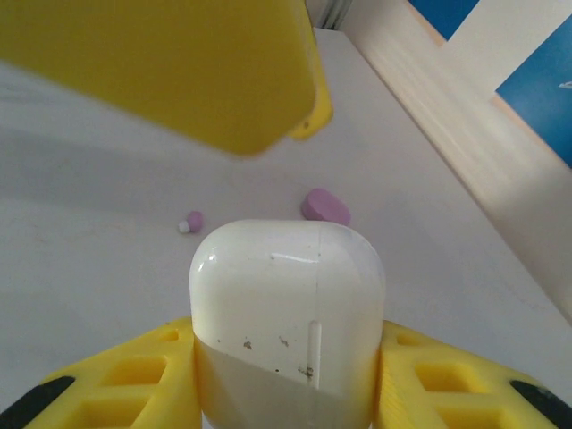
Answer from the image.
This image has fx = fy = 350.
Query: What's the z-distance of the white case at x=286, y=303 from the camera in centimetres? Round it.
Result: Approx. 7 cm.
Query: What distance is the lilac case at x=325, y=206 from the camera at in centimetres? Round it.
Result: Approx. 41 cm.
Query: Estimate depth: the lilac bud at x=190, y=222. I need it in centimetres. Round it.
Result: Approx. 35 cm.
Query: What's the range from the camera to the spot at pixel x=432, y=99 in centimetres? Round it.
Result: Approx. 64 cm.
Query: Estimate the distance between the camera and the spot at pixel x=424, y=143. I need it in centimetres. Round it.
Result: Approx. 63 cm.
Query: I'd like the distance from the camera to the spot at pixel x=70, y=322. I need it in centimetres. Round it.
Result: Approx. 27 cm.
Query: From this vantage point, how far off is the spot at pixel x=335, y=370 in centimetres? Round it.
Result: Approx. 7 cm.
